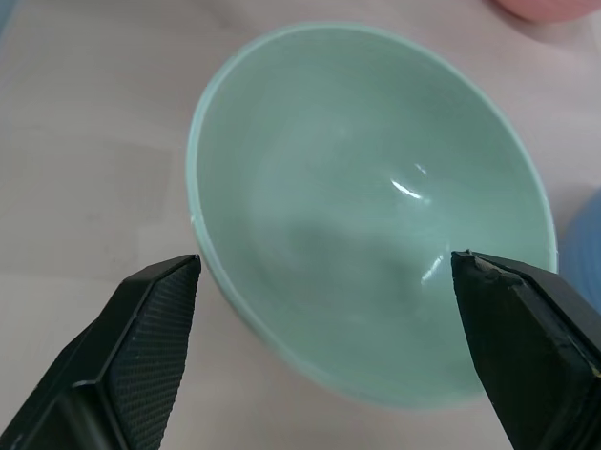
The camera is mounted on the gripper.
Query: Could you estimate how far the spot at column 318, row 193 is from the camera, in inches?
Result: Somewhere near 6.1 inches.
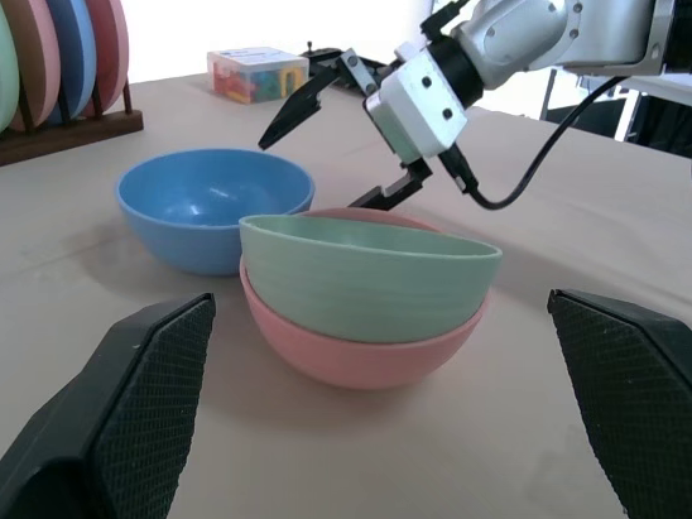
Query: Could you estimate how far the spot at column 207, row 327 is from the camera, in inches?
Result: Somewhere near 4.0 inches.
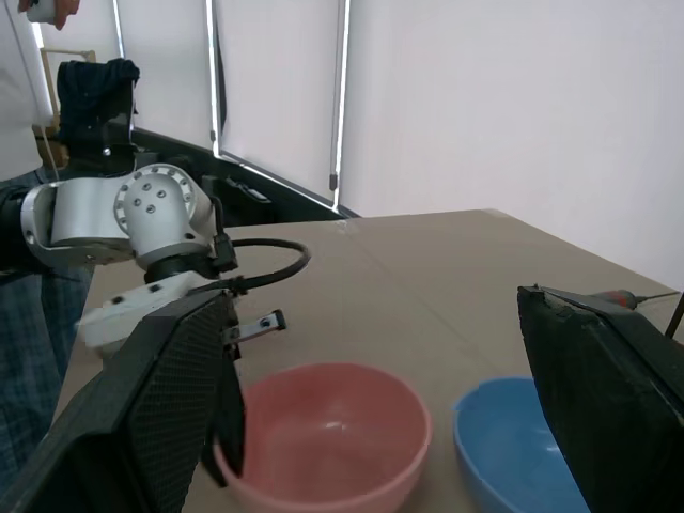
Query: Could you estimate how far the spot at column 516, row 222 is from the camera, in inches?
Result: Somewhere near 34.6 inches.
